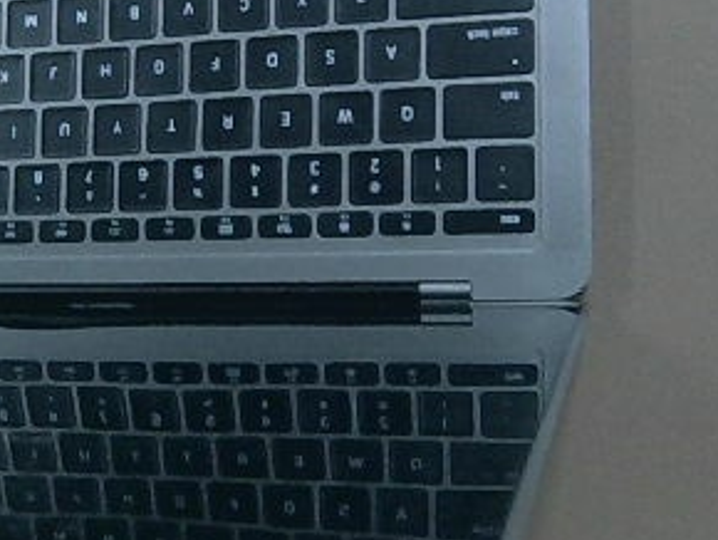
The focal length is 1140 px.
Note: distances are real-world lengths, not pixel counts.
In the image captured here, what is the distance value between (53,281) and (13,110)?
59 mm

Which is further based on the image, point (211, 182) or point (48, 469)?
point (211, 182)

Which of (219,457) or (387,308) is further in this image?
(387,308)

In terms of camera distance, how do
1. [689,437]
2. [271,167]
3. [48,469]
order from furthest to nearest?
[271,167] > [689,437] > [48,469]

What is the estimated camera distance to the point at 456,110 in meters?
0.337

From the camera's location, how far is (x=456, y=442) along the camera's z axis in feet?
0.641

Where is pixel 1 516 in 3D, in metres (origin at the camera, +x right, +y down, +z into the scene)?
(-0.052, 0.036, 0.165)

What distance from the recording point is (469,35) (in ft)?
1.107

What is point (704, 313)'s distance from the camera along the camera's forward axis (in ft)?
1.063

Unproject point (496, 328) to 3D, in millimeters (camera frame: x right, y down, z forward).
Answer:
(35, 15, 299)

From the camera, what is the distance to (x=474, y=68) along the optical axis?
1.104 ft

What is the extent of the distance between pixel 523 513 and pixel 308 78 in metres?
0.214

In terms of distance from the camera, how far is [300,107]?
1.141 feet

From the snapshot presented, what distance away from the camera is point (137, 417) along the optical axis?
0.223 m

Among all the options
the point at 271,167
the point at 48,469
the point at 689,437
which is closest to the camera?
the point at 48,469

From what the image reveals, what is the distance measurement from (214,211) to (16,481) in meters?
0.179

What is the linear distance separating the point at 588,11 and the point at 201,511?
21.6 cm

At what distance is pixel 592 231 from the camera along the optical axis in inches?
13.08

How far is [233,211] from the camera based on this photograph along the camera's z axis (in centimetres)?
35.1

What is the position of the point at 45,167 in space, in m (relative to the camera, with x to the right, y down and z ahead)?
(-0.102, -0.034, 0.368)

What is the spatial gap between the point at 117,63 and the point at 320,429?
0.636ft

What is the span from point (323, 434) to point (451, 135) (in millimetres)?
150

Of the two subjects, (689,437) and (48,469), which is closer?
(48,469)
